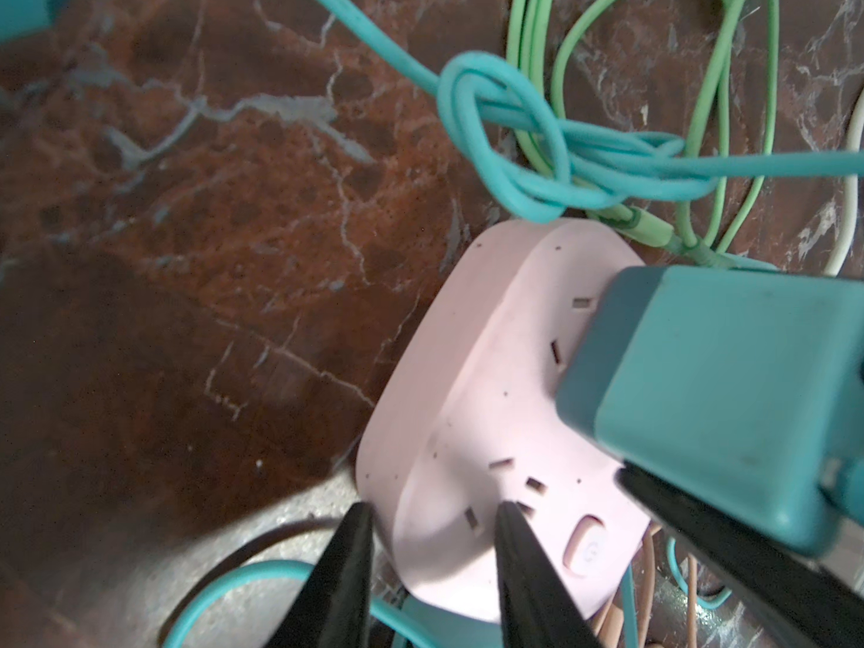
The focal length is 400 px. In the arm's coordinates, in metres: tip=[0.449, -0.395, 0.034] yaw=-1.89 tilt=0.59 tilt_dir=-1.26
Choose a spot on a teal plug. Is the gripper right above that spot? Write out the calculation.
Teal plug: pixel (728, 401)
Spot straight below the gripper: (430, 528)
Error right in the picture ≈ 0.033 m
Error up in the picture ≈ 0.038 m
Picture right, in the arm's axes = (cos(yaw), sin(yaw)) = (cos(-1.89), sin(-1.89)) = (-0.314, -0.949)
Picture up, in the arm's axes = (-sin(yaw), cos(yaw)) = (0.949, -0.314)
Move = error right * picture right + error up * picture up = 0.033 * (-0.314, -0.949) + 0.038 * (0.949, -0.314) = (0.026, -0.043) m
New position = tip + move = (0.449, -0.395) + (0.026, -0.043) = (0.475, -0.438) m
Length of the move = sqrt(0.026^2 + (-0.043)^2) = 0.050 m
Lined up (within 0.02 m)? 0.050 >= 0.02, so no
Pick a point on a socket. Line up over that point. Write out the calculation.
Socket: pixel (482, 414)
Spot straight below the gripper: (430, 528)
Error right in the picture ≈ 0.010 m
Error up in the picture ≈ 0.027 m
Picture right, in the arm's axes = (cos(yaw), sin(yaw)) = (cos(-1.89), sin(-1.89)) = (-0.314, -0.949)
Picture up, in the arm's axes = (-sin(yaw), cos(yaw)) = (0.949, -0.314)
Move = error right * picture right + error up * picture up = 0.010 * (-0.314, -0.949) + 0.027 * (0.949, -0.314) = (0.022, -0.018) m
New position = tip + move = (0.449, -0.395) + (0.022, -0.018) = (0.471, -0.413) m
Length of the move = sqrt(0.022^2 + (-0.018)^2) = 0.028 m
Already lined up (within 0.02 m)? 0.028 >= 0.02, so no
